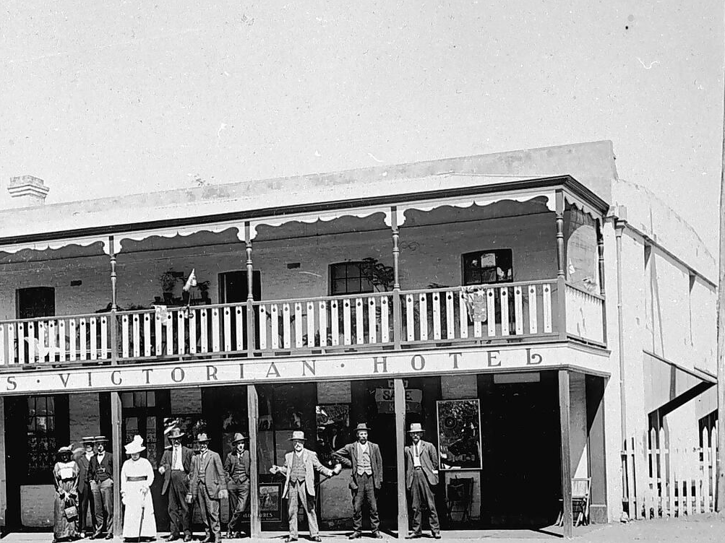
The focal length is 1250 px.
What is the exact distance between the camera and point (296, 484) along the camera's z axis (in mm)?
17911

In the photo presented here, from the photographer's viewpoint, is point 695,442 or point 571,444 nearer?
point 571,444

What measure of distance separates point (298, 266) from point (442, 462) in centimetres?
432

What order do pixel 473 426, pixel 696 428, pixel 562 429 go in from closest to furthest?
pixel 562 429 → pixel 473 426 → pixel 696 428

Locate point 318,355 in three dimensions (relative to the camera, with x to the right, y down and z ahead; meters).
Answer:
(-0.65, 1.25, 18.55)

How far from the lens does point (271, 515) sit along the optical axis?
21209 mm

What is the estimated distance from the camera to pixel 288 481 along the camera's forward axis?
1801 centimetres

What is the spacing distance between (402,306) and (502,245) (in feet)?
6.40

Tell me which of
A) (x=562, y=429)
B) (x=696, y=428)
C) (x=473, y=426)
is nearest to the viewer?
(x=562, y=429)

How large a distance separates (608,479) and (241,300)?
281 inches

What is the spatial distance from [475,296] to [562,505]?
3.45 m

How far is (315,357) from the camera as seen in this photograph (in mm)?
18565

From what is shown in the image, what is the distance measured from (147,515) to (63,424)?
17.8ft

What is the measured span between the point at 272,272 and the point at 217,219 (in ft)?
10.2

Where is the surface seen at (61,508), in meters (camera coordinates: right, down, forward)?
(-4.61, 3.63, 18.85)

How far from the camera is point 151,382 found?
1946 centimetres

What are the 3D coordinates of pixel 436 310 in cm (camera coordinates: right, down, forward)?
(107, 57, 1804)

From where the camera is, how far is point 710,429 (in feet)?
87.6

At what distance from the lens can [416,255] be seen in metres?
21.2

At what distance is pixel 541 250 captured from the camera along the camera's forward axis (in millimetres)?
20266

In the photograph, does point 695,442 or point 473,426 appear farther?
point 695,442

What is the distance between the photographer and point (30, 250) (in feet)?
70.9

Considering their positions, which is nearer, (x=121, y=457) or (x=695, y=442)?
(x=121, y=457)
